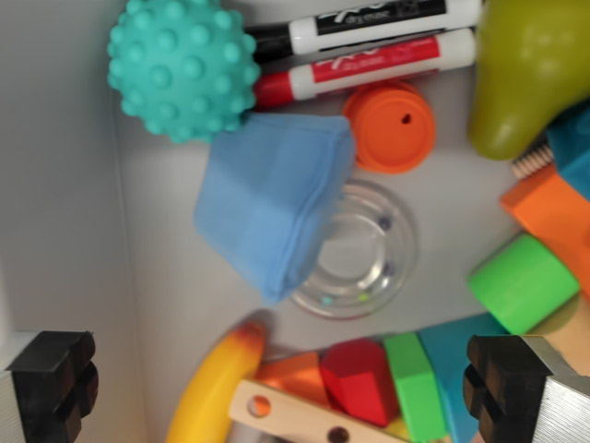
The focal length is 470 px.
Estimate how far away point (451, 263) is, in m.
0.286
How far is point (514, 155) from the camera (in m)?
0.241
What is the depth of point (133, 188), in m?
0.257
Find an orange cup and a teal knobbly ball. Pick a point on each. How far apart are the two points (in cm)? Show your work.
Orange cup: at (392, 119), depth ~ 22.9 cm
Teal knobbly ball: at (182, 69), depth ~ 19.5 cm
Offset in the image plane ~ 9.5 cm
Depth offset = 22.9 - 19.5 = 3.4 cm
Distance = sqrt(offset in the image plane**2 + depth offset**2) = sqrt(9.5**2 + 3.4**2) = 10.1 cm
